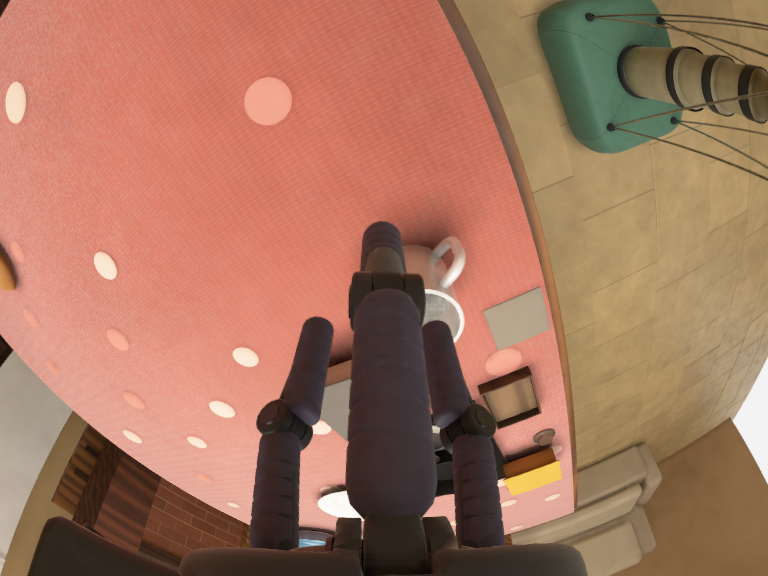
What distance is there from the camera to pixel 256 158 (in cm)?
32.6

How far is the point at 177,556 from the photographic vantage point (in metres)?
1.379

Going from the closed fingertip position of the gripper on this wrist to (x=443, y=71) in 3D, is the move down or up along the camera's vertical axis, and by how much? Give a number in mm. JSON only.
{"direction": "up", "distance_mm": 220}

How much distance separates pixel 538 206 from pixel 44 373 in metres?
1.651

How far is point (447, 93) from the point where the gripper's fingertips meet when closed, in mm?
268

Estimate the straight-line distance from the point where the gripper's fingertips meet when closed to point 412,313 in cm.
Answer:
6.4

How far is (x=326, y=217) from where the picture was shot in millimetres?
367

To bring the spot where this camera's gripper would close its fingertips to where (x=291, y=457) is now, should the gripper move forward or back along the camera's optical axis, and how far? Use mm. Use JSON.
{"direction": "back", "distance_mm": 37}

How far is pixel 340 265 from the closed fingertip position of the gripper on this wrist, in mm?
279

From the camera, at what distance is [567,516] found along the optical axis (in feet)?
7.465

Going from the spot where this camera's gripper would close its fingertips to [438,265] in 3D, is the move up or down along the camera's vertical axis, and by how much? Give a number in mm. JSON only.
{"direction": "up", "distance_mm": 36}

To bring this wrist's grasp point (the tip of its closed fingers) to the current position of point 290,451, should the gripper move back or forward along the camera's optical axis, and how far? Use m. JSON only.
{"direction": "back", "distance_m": 0.035}

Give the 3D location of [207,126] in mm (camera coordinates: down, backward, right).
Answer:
(-170, -302, -186)

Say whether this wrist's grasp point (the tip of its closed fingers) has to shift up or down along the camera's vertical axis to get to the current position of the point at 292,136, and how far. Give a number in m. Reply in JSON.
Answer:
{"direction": "up", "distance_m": 0.165}

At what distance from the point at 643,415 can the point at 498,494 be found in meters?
3.073

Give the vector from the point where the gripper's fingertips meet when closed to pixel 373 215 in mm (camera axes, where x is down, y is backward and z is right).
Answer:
(-91, -237, -9)

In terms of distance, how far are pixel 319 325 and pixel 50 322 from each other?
714 millimetres

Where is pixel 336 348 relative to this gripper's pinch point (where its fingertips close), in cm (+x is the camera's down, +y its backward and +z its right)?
(7.3, -34.7, -6.5)

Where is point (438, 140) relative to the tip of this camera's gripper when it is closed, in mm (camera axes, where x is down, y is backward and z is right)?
(-161, -191, 57)

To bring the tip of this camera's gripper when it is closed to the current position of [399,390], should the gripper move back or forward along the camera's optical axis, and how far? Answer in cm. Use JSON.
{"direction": "back", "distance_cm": 7.9}
